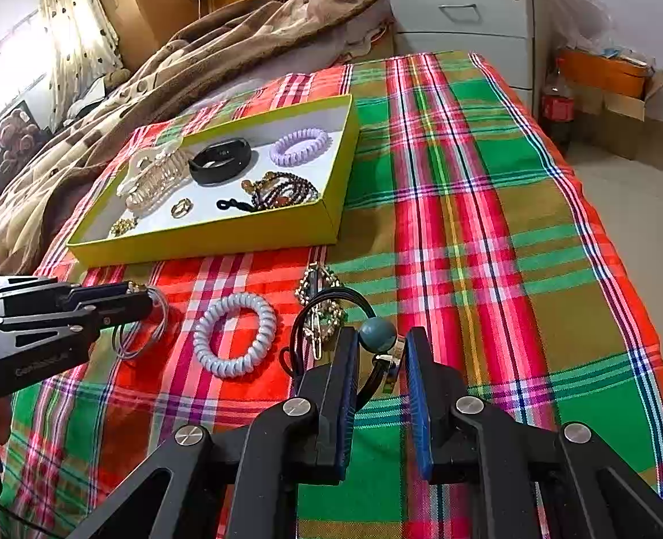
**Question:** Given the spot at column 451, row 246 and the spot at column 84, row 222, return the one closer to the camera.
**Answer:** the spot at column 451, row 246

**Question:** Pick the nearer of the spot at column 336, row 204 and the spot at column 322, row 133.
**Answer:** the spot at column 336, row 204

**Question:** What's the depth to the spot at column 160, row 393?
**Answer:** 18.1 cm

